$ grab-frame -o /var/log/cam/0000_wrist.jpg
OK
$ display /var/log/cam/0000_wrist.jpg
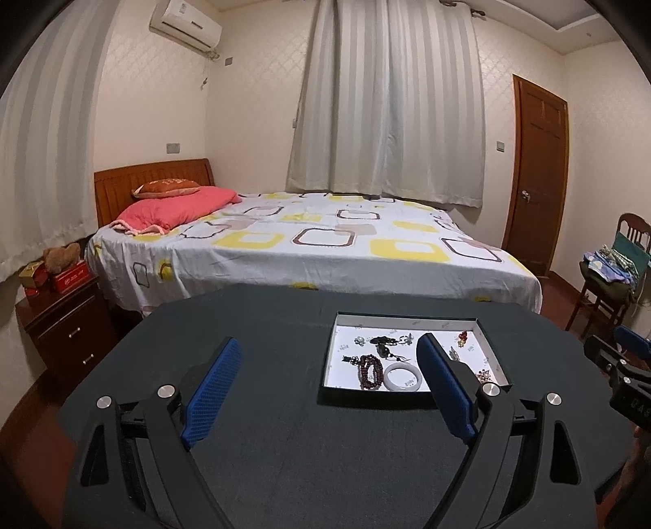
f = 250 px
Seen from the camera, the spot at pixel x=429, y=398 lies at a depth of 13 inches.
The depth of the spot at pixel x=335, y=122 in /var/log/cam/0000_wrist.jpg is 69 inches.
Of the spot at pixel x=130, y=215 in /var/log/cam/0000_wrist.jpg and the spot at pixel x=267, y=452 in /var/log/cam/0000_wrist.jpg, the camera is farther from the spot at pixel x=130, y=215 in /var/log/cam/0000_wrist.jpg.
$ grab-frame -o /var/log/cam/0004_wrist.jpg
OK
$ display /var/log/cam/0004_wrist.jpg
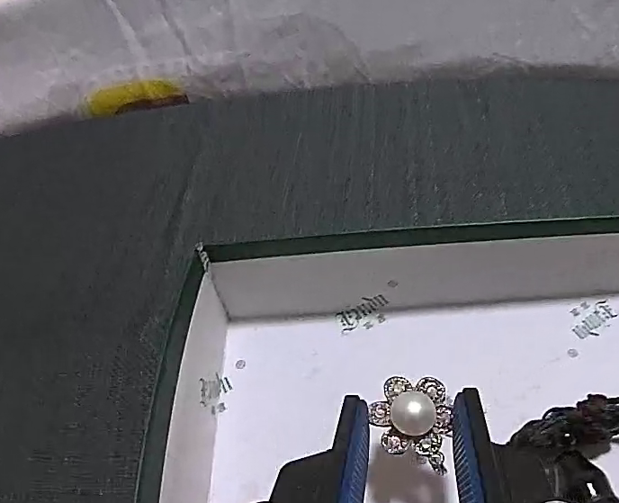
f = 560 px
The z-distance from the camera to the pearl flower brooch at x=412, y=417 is 5 inches.
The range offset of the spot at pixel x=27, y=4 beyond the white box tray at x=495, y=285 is 7 inches.
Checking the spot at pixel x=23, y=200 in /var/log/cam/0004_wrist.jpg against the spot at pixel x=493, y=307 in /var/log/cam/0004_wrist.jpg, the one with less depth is the spot at pixel x=493, y=307 in /var/log/cam/0004_wrist.jpg.
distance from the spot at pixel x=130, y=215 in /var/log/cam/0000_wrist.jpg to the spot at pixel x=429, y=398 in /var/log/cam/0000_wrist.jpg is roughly 61 inches
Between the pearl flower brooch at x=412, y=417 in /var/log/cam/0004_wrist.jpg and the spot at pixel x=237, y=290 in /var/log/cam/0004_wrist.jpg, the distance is 3 inches.
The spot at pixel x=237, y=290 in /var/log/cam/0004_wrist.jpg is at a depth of 7 inches.
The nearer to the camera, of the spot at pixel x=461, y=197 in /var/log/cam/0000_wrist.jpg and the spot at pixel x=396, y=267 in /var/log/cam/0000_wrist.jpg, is the spot at pixel x=396, y=267 in /var/log/cam/0000_wrist.jpg.
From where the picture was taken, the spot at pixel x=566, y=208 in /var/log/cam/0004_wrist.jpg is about 9 inches away.
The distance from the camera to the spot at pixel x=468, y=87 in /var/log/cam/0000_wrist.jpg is 56 inches.
